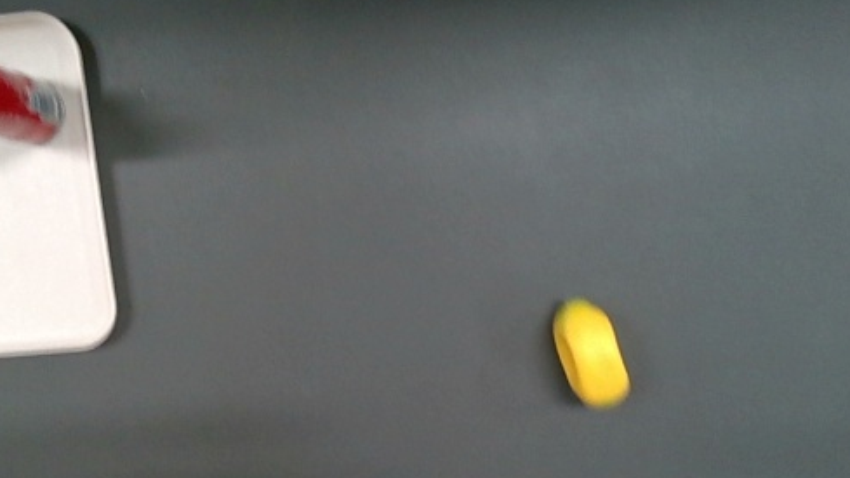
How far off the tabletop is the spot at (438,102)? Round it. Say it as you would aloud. Zero centimetres
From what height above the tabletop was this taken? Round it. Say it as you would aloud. Fifty-five centimetres
